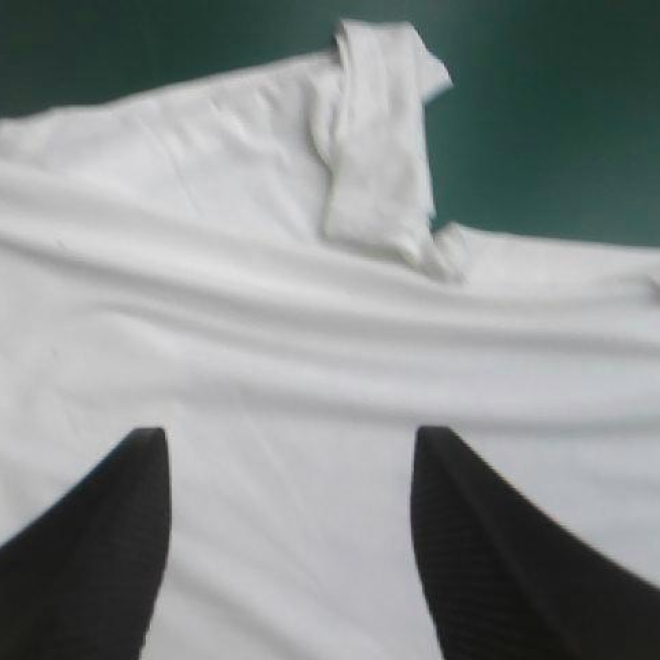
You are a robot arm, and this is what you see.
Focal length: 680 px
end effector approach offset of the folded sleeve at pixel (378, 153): 35 centimetres.
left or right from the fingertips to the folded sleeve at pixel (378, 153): Right.
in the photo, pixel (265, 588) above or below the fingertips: Below.
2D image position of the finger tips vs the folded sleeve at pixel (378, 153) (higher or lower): Lower.
